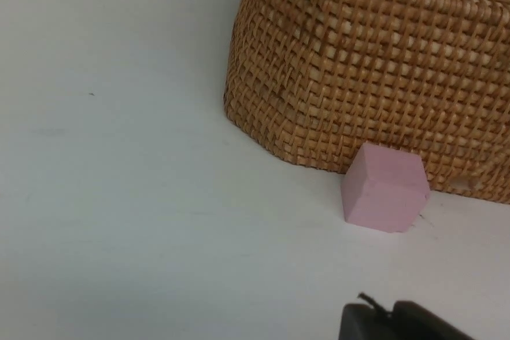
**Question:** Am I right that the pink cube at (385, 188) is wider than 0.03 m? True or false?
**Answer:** true

